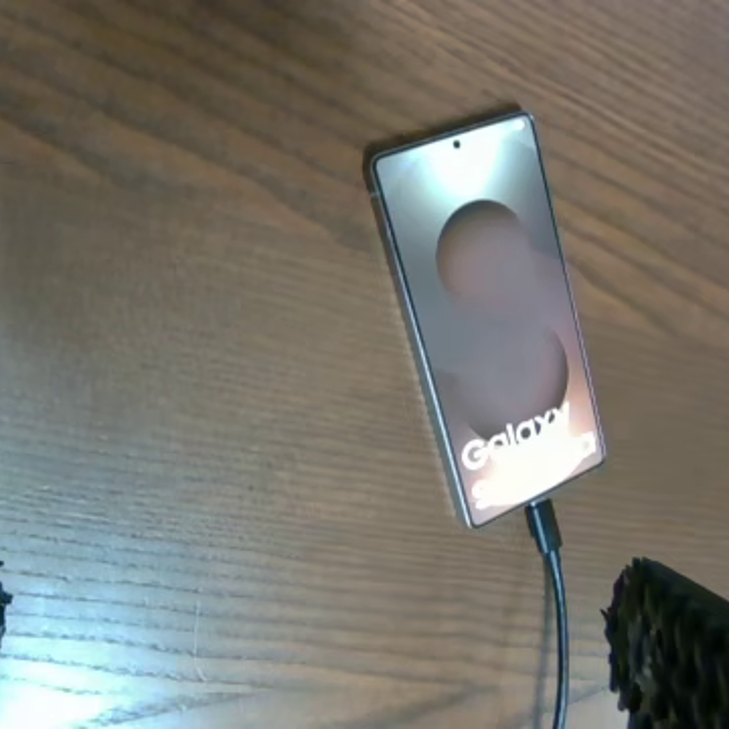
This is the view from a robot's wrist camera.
From the look of it, the phone at (456, 183) is 259 mm from the camera.
Taking its longest dimension, the phone at (456, 183) measures about 161 mm.
